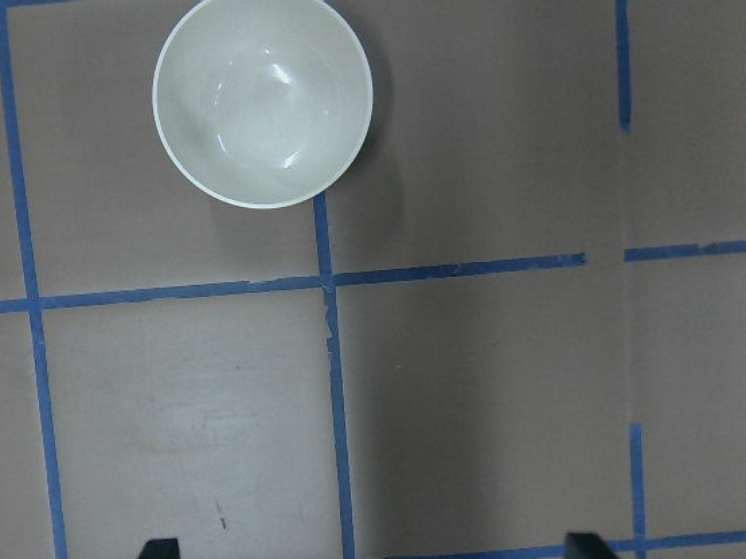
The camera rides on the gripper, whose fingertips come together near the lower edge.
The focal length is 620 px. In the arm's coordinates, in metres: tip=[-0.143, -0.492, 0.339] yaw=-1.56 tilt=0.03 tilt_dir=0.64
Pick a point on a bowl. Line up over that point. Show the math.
Bowl: at (264, 83)
Spot straight below the gripper: (342, 360)
Gap right in the picture ≈ -0.061 m
Gap up in the picture ≈ 0.220 m
Picture right, in the arm's axes = (cos(yaw), sin(yaw)) = (cos(-1.56), sin(-1.56)) = (0.011, -1.000)
Picture up, in the arm's axes = (-sin(yaw), cos(yaw)) = (1.000, 0.011)
Move = gap right · picture right + gap up · picture up = -0.061 · (0.011, -1.000) + 0.220 · (1.000, 0.011) = (0.219, 0.063) m
Target = tip + move = (-0.143, -0.492) + (0.219, 0.063) = (0.076, -0.429) m
Distance to move = √(0.219² + 0.063²) = 0.228 m
Lined up before moving (within 0.02 m)? 0.228 ≥ 0.02, so no
